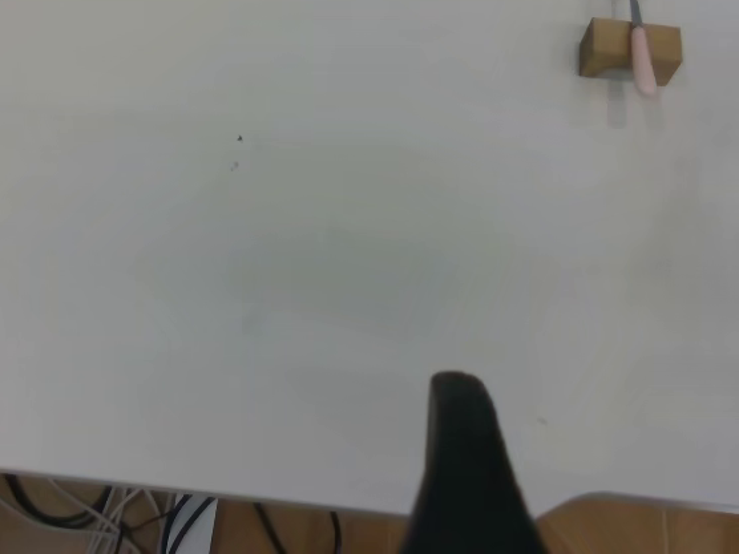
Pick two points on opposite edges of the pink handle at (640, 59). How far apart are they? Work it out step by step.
Physical span ≈ 4.9 cm
Opposite edges: (634, 27), (647, 95)
Span in pixels = √((647 − 634)² + (95 − 27)²) = 69 px
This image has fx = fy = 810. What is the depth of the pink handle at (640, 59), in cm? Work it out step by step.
Depth = focal length × physical span ÷ span in pixels = 810 × 4.9 ÷ 69 = 57.5 cm
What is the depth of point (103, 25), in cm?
59.4
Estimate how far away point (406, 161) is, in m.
0.546
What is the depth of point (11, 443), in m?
0.459
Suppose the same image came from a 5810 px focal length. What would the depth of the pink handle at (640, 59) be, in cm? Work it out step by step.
Depth = focal length × physical span ÷ span in pixels = 5810 × 4.9 ÷ 69 = 412.6 cm
